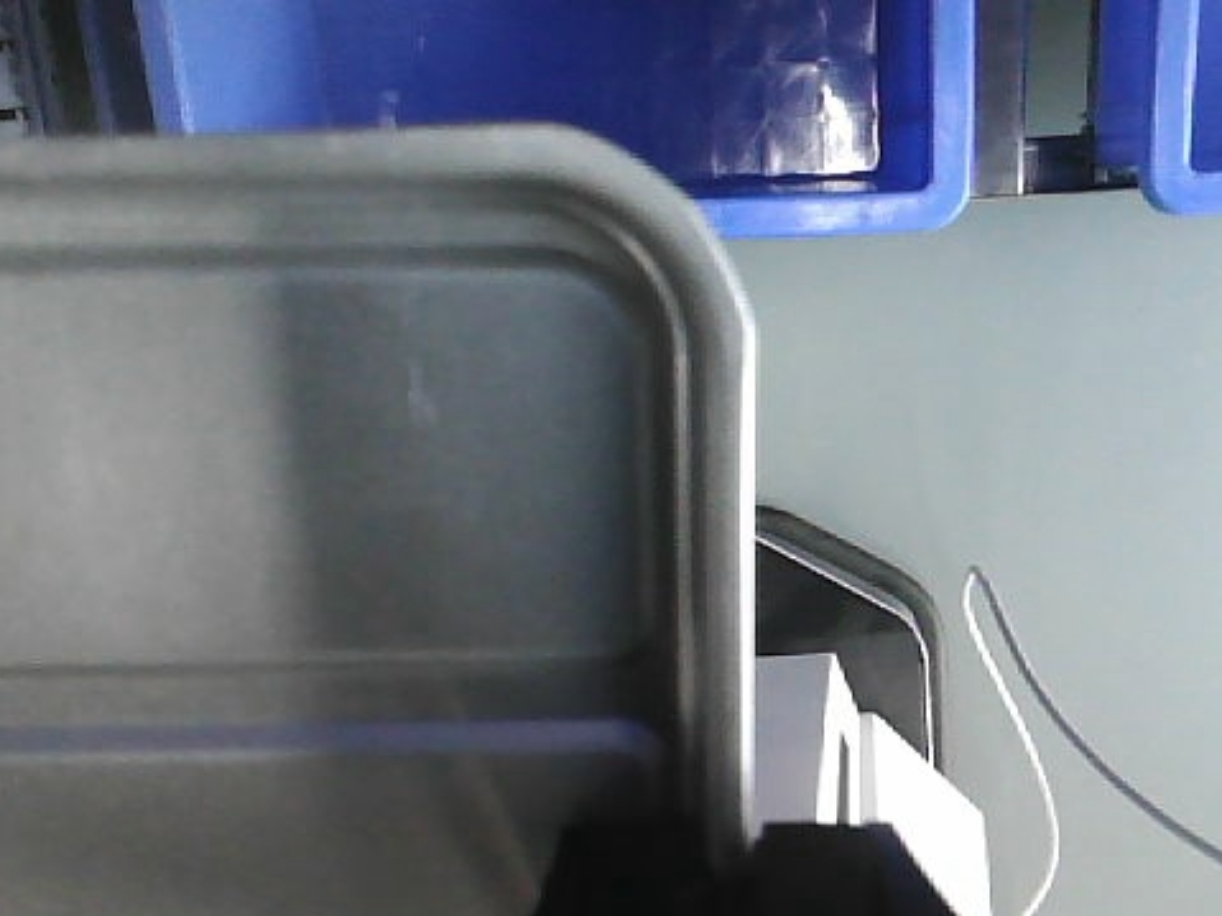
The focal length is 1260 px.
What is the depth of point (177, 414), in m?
0.103
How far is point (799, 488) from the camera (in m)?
1.260
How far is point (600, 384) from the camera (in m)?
0.112
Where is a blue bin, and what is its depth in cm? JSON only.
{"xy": [807, 116], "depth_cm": 73.6}
